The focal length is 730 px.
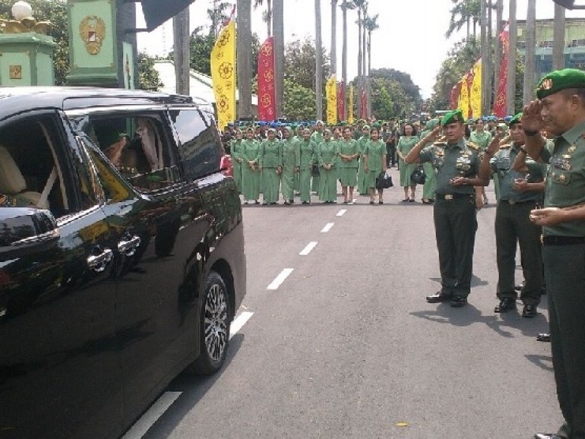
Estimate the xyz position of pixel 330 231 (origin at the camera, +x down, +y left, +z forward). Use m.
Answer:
(0.22, -0.69, 13.45)

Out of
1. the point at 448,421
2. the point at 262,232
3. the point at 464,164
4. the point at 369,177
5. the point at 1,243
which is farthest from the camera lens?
the point at 369,177

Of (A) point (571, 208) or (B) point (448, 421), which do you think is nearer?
(A) point (571, 208)

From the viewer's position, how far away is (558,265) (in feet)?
12.7

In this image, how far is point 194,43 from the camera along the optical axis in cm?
7049

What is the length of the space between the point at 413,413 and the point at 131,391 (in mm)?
1843

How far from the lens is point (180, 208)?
4704 millimetres

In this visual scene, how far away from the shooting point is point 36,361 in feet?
9.70

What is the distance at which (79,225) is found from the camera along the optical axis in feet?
11.4

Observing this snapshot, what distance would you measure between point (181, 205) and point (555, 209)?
2278 millimetres

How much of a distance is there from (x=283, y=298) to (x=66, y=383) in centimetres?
490

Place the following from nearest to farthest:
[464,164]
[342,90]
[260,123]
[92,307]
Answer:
[92,307] → [464,164] → [260,123] → [342,90]

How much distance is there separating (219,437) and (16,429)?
169cm

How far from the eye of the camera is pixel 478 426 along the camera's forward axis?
4.46 meters

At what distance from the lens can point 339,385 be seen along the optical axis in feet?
16.9

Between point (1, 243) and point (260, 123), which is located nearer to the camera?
point (1, 243)

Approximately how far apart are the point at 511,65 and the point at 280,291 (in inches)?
1100

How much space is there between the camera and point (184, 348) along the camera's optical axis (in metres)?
4.68

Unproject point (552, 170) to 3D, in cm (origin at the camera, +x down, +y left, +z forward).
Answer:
(-26, -138, 393)

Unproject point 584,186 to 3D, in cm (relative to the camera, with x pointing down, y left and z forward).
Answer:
(-17, -149, 376)

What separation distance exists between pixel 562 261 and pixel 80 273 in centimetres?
243

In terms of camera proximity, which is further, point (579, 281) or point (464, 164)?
point (464, 164)

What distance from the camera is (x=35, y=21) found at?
1518 cm
